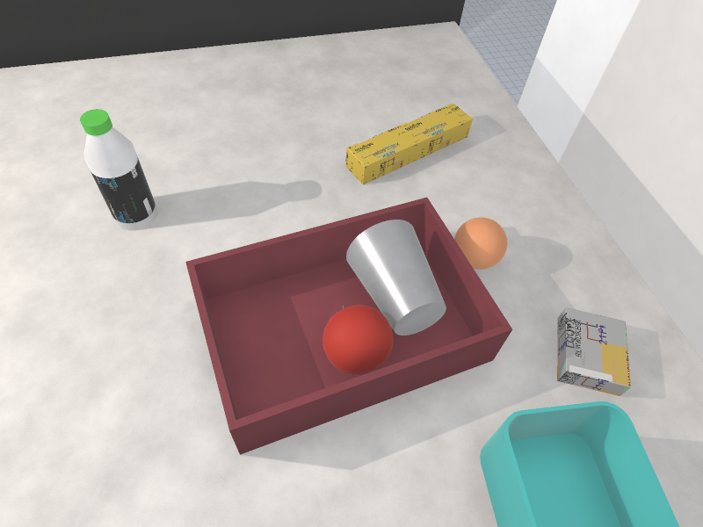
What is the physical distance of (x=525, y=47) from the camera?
2.411m

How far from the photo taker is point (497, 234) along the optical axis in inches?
24.75

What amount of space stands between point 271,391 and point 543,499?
0.298 m

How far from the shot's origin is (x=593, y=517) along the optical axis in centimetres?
50.0

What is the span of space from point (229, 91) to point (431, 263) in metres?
0.469

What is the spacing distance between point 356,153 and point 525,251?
274 mm

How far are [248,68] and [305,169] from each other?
0.274m

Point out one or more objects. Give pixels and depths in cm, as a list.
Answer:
- bottle (118, 172): 60.3 cm
- cup (397, 276): 56.1 cm
- ball (481, 241): 62.5 cm
- box (407, 143): 75.7 cm

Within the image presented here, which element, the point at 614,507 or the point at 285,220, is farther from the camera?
the point at 285,220

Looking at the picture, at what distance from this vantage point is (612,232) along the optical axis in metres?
1.061

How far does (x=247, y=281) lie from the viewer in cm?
62.6

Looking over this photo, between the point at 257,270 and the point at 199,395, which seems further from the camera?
the point at 257,270

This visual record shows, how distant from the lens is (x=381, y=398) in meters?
0.551

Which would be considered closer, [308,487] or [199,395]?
[308,487]

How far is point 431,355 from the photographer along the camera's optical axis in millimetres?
515

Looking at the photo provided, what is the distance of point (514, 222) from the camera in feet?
2.383

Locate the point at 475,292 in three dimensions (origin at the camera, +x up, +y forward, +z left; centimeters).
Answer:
(-3.3, 57.5, -13.9)

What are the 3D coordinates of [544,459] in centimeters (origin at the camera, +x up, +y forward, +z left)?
(-20.3, 53.1, -20.0)
